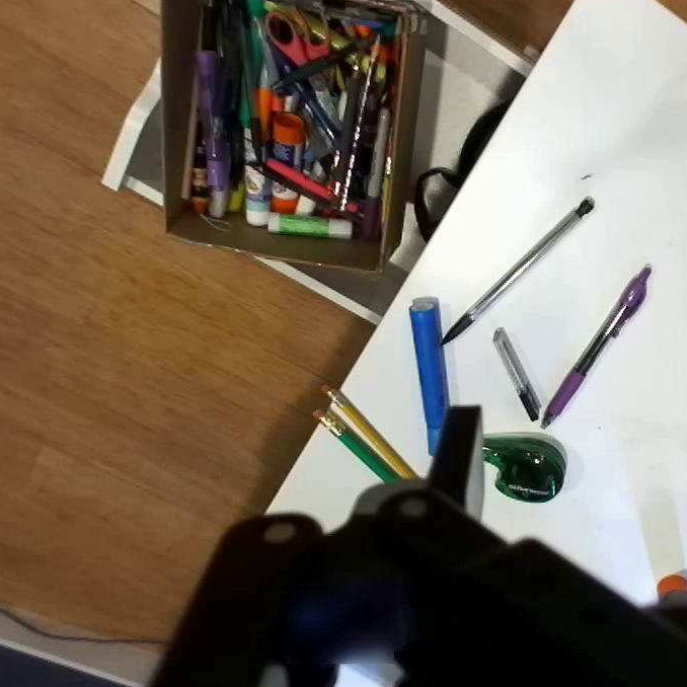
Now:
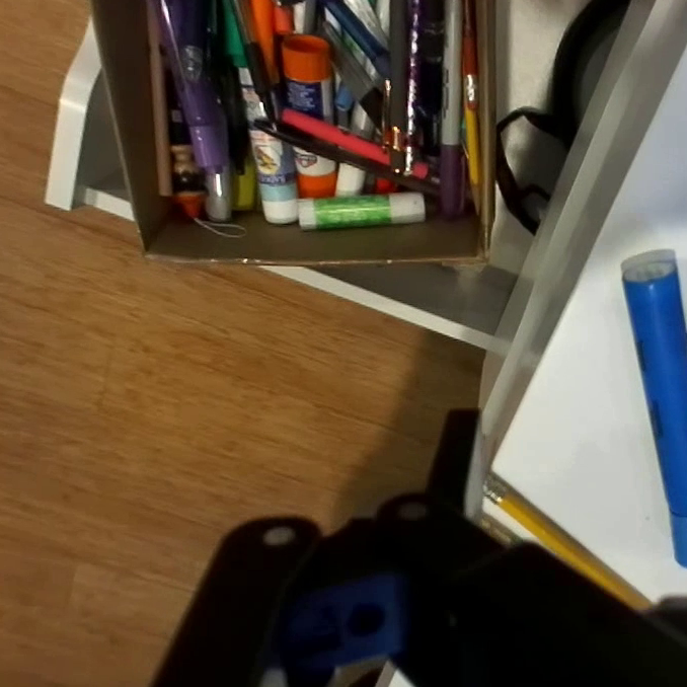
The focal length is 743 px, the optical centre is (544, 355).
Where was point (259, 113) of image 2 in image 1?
[253, 157]
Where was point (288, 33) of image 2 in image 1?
[279, 111]
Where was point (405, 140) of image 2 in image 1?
[343, 190]
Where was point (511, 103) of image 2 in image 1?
[431, 164]
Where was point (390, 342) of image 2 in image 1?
[332, 309]
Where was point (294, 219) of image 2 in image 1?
[265, 224]
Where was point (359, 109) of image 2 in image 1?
[317, 164]
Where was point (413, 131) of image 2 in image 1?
[350, 184]
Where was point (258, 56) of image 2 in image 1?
[258, 125]
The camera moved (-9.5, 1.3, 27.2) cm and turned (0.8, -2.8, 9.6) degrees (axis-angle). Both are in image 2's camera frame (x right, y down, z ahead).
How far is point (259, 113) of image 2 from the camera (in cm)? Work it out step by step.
Match in image 1: (253, 157)
Lens distortion: small
With the camera's turn undone = (253, 157) rotated by (-0.8, 2.8, -9.6) degrees = (268, 219)
Disparity in y = 219 − 113 = 106 px
Pixels from centre = 219 − 355 = -136 px
Depth = (focal length × move down − pixels from centre × move ahead) / disparity = (743 × 1.3 − (-136) × 27.2) / 106 = (965.9 − (-3699.2)) / 106 = 4665.1 / 106 = 44.0 cm
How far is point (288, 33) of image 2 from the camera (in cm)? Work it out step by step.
Match in image 1: (279, 111)
Lens distortion: small
With the camera's turn undone = (279, 111) rotated by (-0.8, 2.8, -9.6) degrees = (285, 170)
Disparity in y = 170 − 33 = 137 px
Pixels from centre = 170 − 355 = -185 px
Depth = (focal length × move down − pixels from centre × move ahead) / disparity = (743 × 1.3 − (-185) × 27.2) / 137 = (965.9 − (-5032)) / 137 = 5997.9 / 137 = 43.8 cm
